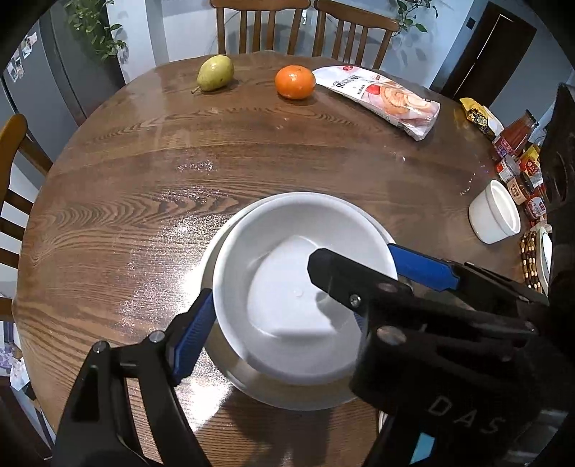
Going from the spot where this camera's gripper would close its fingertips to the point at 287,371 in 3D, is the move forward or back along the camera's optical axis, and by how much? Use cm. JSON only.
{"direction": "back", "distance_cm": 2.7}

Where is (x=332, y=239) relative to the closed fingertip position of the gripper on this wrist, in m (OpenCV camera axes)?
(0.032, -0.031, 0.026)

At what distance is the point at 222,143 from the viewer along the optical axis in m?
0.238

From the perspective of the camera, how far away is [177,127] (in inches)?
9.63

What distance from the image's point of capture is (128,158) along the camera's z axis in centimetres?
21.7

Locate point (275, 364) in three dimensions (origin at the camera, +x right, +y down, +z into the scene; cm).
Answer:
(-0.7, 7.1, 10.7)

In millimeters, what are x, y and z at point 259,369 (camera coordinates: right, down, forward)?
(-15, 70, 99)

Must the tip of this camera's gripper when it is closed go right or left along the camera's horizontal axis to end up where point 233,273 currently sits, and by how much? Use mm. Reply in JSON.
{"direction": "left", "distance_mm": 32}

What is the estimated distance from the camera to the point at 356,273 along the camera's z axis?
0.080 metres

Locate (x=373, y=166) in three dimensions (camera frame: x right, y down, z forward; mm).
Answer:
(106, -85, 251)

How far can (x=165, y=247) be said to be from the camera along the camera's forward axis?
0.180 meters

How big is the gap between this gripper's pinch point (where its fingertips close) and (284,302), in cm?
2.6

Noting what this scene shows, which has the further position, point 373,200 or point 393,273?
point 373,200

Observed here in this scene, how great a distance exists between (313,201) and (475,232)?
270mm

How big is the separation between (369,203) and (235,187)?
143 mm

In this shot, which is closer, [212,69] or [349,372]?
[349,372]

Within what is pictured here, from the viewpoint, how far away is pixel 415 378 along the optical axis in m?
0.033

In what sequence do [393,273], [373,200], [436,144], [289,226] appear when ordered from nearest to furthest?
[393,273] < [289,226] < [373,200] < [436,144]

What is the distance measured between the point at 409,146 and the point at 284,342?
12.61 inches

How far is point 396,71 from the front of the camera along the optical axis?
39.73 inches

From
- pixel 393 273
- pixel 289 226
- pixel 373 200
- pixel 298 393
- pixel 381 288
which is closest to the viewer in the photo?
pixel 381 288

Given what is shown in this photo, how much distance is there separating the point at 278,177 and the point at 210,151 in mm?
87

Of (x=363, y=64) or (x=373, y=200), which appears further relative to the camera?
(x=363, y=64)

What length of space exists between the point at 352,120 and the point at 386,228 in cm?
17.9

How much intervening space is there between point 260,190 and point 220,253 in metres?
0.113

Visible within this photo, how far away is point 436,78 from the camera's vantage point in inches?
81.49

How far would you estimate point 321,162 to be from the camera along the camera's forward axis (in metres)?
0.242
